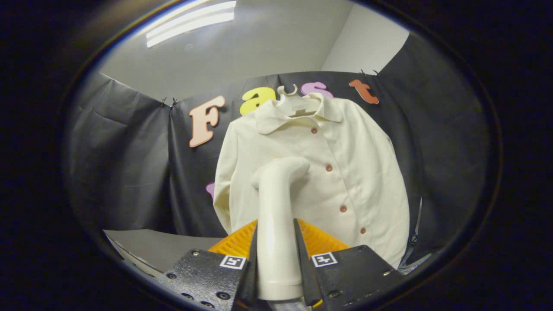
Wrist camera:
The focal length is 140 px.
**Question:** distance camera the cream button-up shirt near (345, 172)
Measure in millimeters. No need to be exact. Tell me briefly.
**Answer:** The z-distance from the camera to the cream button-up shirt near (345, 172) is 276 millimetres.

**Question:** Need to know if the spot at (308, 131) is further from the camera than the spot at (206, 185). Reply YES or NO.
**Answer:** NO

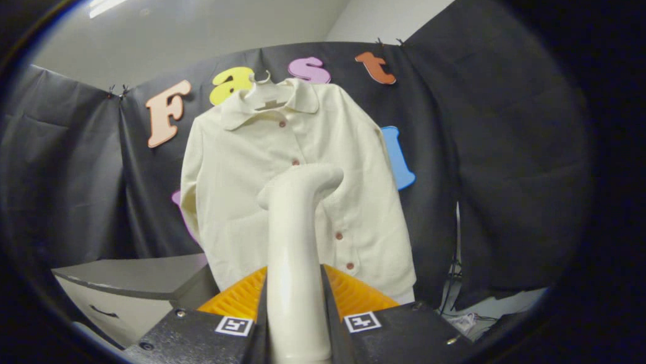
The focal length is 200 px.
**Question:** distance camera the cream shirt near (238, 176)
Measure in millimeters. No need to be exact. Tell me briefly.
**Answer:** The z-distance from the camera to the cream shirt near (238, 176) is 364 millimetres.

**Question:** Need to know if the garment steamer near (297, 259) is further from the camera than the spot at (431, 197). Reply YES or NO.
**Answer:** NO

